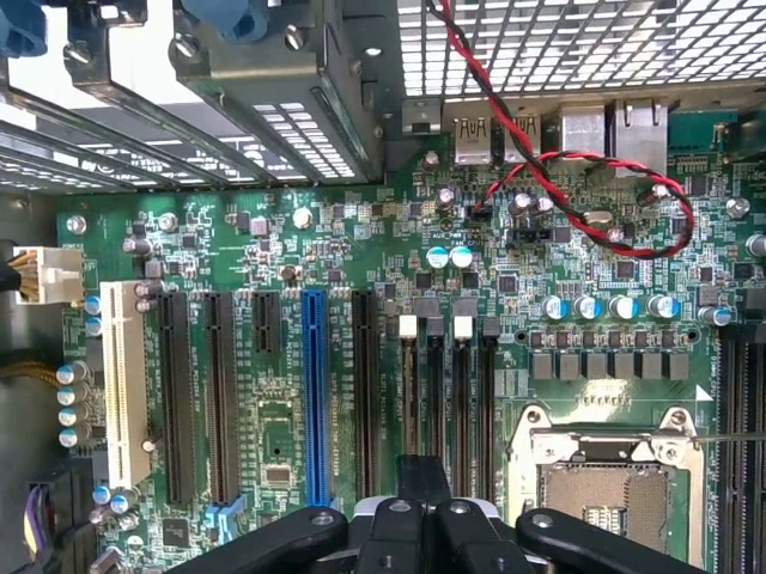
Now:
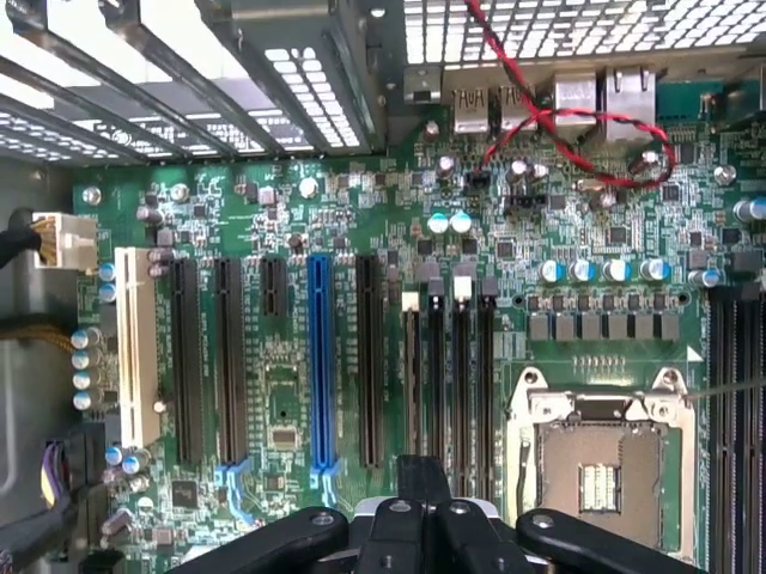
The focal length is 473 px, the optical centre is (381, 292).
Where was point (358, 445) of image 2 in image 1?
[354, 484]
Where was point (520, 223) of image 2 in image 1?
[523, 256]
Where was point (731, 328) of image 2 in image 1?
[743, 367]
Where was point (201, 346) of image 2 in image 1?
[192, 381]
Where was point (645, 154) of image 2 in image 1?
[655, 188]
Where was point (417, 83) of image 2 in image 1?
[415, 114]
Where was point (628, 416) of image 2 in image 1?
[635, 458]
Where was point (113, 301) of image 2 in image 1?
[99, 336]
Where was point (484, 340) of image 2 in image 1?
[485, 378]
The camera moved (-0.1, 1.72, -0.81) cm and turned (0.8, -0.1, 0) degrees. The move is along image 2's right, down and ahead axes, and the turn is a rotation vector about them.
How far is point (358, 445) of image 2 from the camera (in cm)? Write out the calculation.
Same point in image 1: (354, 484)
Lens distortion: small
With the camera's turn undone = (354, 484) rotated by (-0.8, 0.1, 0) degrees = (355, 492)
Disparity in y = 492 - 445 = 47 px
Pixels from centre = 492 - 292 = 200 px
Depth = (focal length * move down - pixels from centre * move ahead) / disparity = (473 * 1.72 - 200 * (-0.81)) / 47 = (813.56 - (-162)) / 47 = 975.56 / 47 = 20.8 cm
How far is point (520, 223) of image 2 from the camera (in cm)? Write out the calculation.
Same point in image 1: (523, 256)
Lens distortion: small
With the camera's turn undone = (523, 256) rotated by (-0.8, 0.1, 0) degrees = (524, 263)
Disparity in y = 263 - 223 = 40 px
Pixels from centre = 263 - 292 = -29 px
Depth = (focal length * move down - pixels from centre * move ahead) / disparity = (473 * 1.72 - (-29) * (-0.81)) / 40 = (813.56 - 23.49) / 40 = 790.07 / 40 = 19.8 cm
